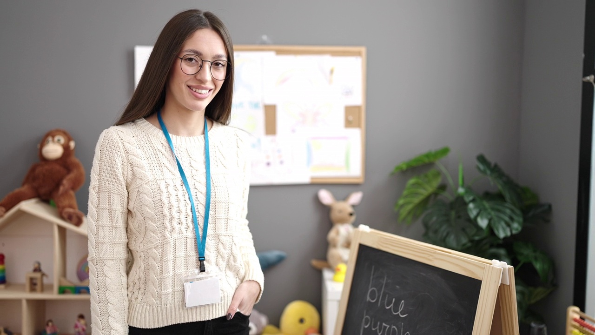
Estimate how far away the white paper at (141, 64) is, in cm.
246.9
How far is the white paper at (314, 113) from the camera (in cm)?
258.2
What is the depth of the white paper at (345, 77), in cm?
257.8
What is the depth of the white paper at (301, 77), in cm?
255.9
